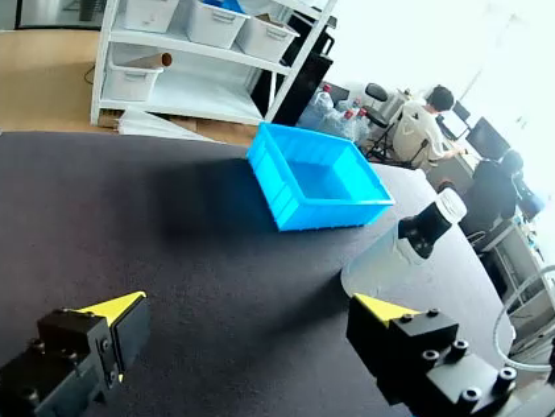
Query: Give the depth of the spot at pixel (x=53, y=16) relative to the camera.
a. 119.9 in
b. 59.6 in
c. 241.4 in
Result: b
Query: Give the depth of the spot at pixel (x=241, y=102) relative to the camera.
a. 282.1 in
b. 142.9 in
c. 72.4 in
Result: c
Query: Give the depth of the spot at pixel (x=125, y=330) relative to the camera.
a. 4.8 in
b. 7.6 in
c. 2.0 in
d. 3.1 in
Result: d
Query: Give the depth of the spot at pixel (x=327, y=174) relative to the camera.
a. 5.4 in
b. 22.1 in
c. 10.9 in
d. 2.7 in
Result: b
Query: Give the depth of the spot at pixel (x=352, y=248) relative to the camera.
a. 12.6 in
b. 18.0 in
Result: b
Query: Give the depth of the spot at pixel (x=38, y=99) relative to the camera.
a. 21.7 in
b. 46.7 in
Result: b
